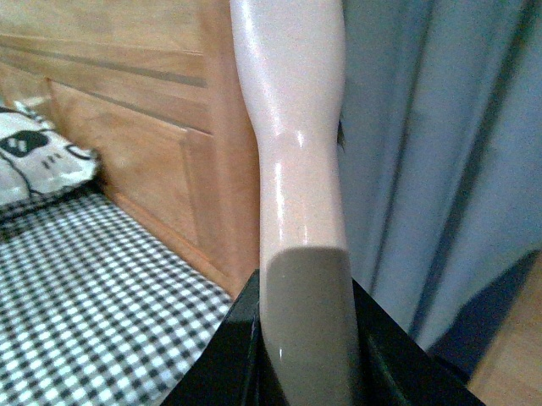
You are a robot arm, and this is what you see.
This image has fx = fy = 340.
Q1. Need the closer of pixel 108,216 and pixel 50,351 to the camera. Answer in a sentence.
A1. When pixel 108,216 and pixel 50,351 are compared by distance to the camera, the closer is pixel 50,351.

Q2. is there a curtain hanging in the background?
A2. yes, there's a blue-grey curtain hanging there.

Q3. Depth of pixel 16,197 minus depth of pixel 304,334? Answer in a sentence.
A3. The distance from the camera to pixel 16,197 exceeds that to pixel 304,334 by 57.1 centimetres.

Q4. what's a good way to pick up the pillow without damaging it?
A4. grip a soft edge gently and lift

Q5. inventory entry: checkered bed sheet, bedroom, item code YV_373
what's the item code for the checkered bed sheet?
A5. the item code is YV_373.

Q6. Can you tell how far pixel 344,288 is from the camera? Answer in a sentence.
A6. From the lens, pixel 344,288 is about 7.7 centimetres away.

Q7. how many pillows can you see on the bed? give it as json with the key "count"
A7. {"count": 1}

Q8. Relative to the camera, is pixel 277,339 farther off than the spot near 291,128? (yes/no)
A8. no

